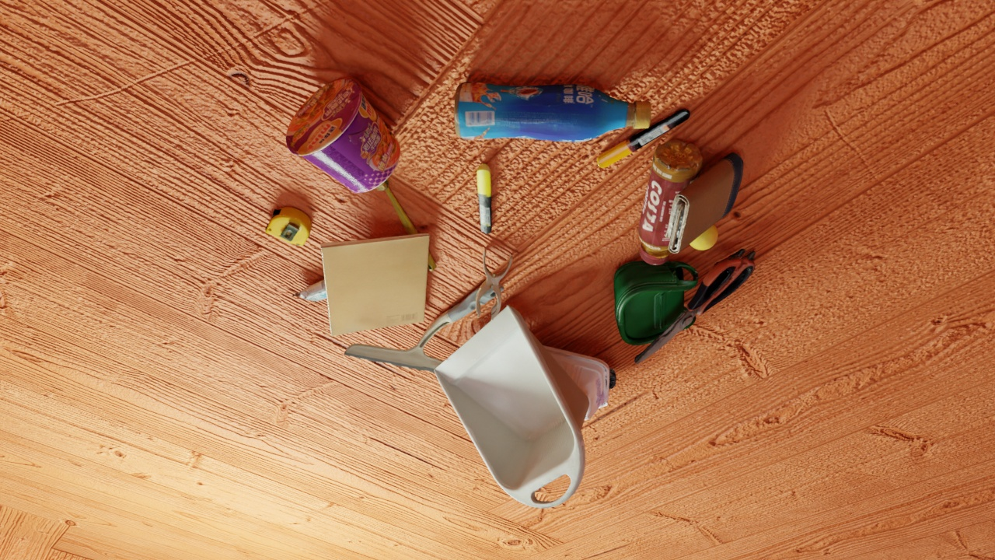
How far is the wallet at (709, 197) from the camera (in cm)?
86.0
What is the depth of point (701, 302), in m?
0.988
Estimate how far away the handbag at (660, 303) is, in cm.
103.1
